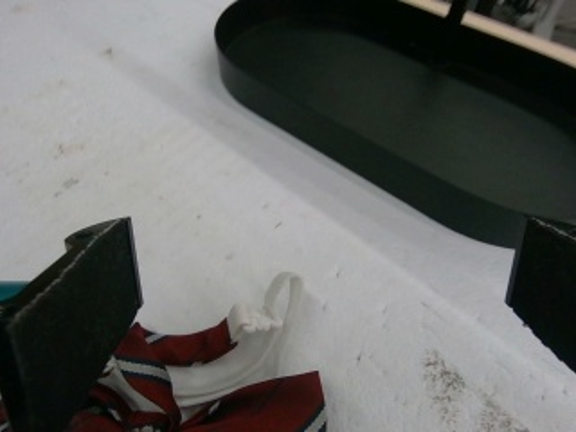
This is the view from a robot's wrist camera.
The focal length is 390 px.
What's the camera depth reading for the point at (468, 353) (meters)? Leave out the unit. 0.175
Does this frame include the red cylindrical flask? Nope
Looking at this photo, what's the depth of the tray at (368, 171) (meters)? Leave out the unit. 0.229
